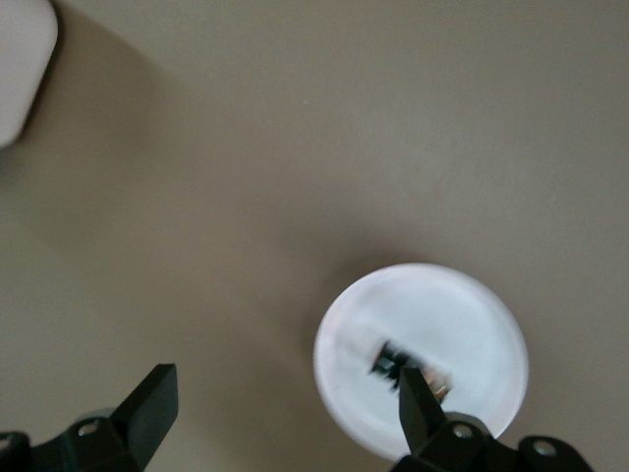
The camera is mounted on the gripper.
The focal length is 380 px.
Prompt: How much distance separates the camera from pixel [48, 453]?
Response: about 10.3 cm

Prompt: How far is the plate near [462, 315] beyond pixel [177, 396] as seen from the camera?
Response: about 18.8 cm

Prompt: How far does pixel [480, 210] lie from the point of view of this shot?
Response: about 33.5 cm

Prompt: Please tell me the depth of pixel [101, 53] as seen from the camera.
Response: about 41.9 cm

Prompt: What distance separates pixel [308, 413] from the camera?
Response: about 39.1 cm

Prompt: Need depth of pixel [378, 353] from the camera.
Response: about 35.3 cm

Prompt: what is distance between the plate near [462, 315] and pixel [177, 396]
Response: about 26.5 cm

